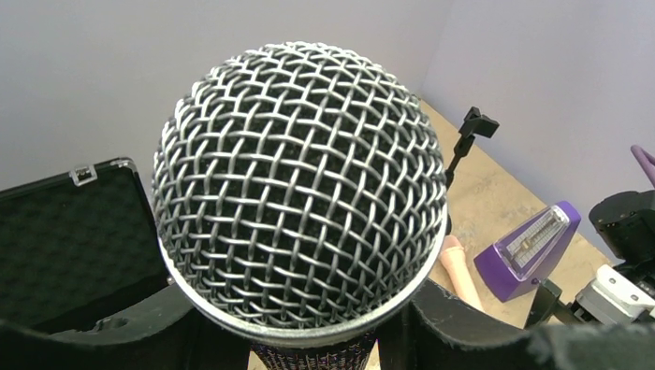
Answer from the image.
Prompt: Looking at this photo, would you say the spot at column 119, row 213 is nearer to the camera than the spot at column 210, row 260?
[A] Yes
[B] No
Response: [B] No

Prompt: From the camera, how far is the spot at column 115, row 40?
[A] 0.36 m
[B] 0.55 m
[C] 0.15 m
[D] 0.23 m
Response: [B] 0.55 m

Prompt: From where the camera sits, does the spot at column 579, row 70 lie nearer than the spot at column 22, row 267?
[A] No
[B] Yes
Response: [A] No

